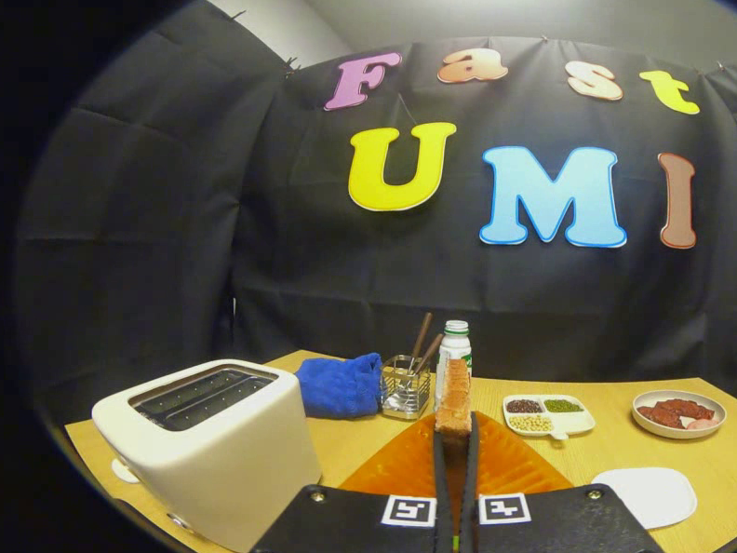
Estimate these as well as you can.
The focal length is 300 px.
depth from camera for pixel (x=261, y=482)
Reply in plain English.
Roughly 7.5 inches.
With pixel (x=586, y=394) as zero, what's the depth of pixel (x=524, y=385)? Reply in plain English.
3.8 inches more distance.
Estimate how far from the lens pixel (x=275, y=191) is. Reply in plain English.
Its depth is about 38.4 inches.
